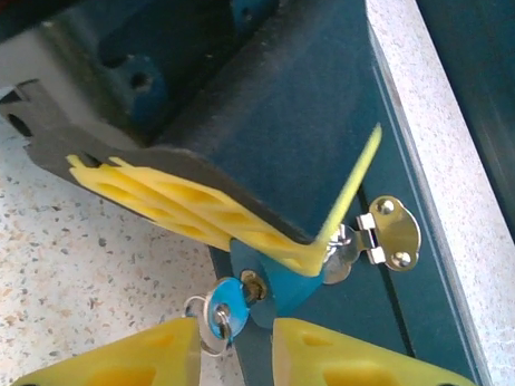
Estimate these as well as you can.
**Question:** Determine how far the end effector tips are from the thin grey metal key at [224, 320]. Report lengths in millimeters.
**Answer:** 8 millimeters

